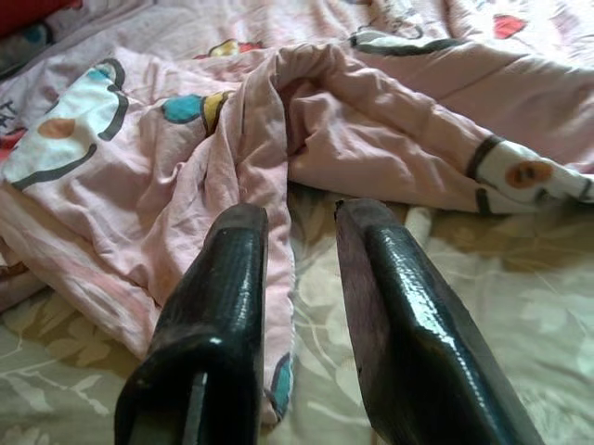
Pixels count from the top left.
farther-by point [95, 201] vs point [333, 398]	5.4 cm
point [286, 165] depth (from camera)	34.2 cm
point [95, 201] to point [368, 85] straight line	26.2 cm
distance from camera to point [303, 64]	33.9 cm
